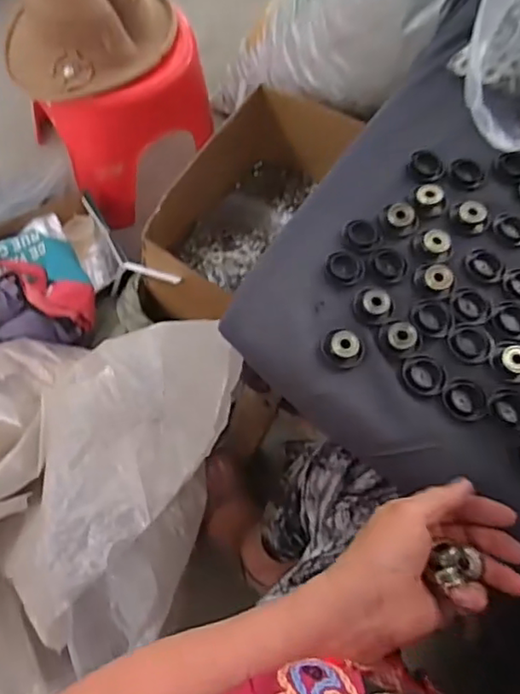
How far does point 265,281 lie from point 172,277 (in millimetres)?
364

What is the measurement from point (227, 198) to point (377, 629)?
823mm

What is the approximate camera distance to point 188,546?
29.16 inches

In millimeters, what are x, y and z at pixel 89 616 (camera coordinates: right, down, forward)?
(-220, 344, 764)

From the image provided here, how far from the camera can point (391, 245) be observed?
0.544 m

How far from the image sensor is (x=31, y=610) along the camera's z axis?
20.95 inches

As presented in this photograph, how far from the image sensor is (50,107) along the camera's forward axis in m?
0.942

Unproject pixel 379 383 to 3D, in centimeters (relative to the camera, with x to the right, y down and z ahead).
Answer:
(9.1, 2.7, 49.3)

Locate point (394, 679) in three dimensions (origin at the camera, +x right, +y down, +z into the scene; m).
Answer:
(0.091, 0.232, 0.453)

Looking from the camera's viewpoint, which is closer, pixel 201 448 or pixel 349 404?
pixel 349 404

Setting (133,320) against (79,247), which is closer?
(133,320)

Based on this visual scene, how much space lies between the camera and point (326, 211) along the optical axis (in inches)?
21.59

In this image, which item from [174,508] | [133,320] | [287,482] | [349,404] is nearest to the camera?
[349,404]

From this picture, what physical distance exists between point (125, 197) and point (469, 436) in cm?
76.8

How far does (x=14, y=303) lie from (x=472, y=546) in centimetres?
70.7

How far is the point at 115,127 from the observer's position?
907mm

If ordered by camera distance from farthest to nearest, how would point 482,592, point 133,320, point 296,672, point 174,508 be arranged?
1. point 133,320
2. point 174,508
3. point 482,592
4. point 296,672

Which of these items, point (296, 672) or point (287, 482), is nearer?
point (296, 672)

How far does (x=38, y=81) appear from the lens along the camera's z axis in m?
0.893

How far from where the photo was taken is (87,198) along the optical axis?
1002 mm

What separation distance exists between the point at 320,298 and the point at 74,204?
0.657m

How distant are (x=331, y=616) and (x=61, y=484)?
0.278m

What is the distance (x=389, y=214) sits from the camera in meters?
0.547
